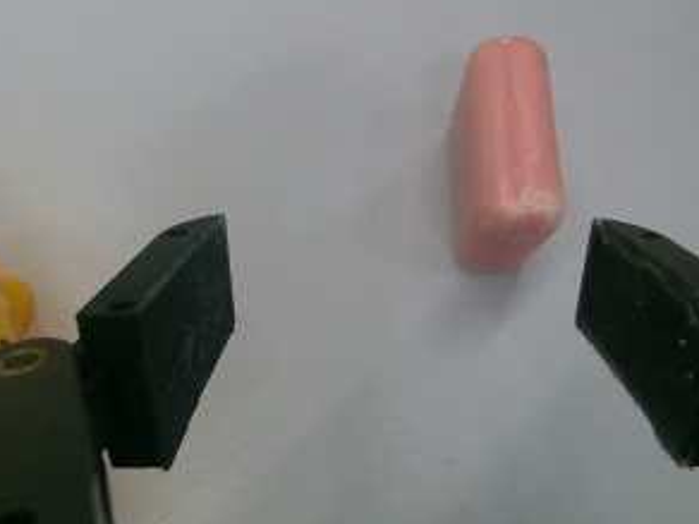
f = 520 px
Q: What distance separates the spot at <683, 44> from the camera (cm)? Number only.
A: 24.7
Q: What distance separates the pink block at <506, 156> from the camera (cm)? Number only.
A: 16.9
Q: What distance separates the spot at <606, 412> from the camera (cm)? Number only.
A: 19.1
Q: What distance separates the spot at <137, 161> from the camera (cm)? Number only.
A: 23.4
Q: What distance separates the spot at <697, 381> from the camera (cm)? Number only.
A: 7.2
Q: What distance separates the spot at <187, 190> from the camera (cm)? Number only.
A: 22.9
